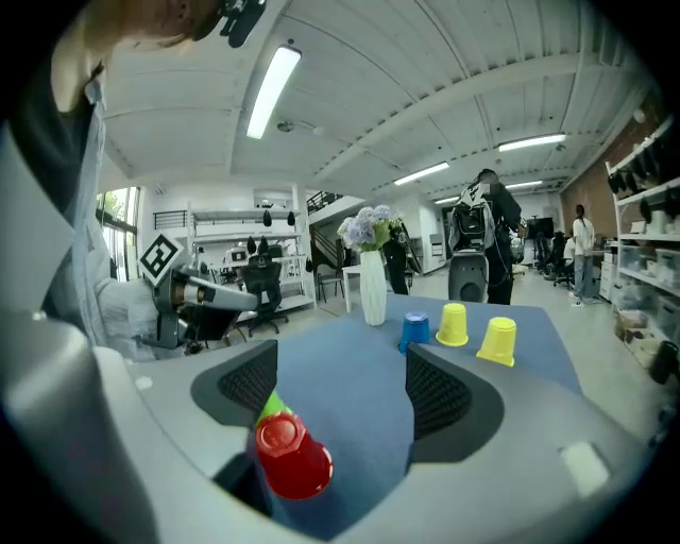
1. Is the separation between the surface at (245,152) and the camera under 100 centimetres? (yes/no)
No.
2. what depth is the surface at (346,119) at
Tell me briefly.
Maybe 185 centimetres.
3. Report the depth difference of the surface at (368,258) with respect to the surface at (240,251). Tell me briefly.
Estimated -191 centimetres.
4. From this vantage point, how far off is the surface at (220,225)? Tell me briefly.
Roughly 661 centimetres from the viewpoint.
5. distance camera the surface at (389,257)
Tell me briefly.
Its depth is about 217 centimetres.
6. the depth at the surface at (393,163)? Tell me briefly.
Its depth is about 299 centimetres.
